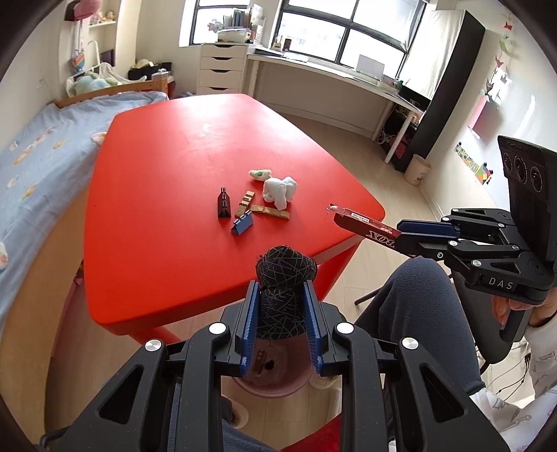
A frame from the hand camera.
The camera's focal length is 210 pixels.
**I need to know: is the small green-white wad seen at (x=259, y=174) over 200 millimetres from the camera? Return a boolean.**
True

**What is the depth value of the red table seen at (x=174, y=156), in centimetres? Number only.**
36.7

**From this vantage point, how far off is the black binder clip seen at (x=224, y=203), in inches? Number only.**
11.3

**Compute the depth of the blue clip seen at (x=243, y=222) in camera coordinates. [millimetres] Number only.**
278

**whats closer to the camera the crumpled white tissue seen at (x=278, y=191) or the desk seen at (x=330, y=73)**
crumpled white tissue

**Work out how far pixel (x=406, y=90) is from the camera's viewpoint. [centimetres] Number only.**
148.0

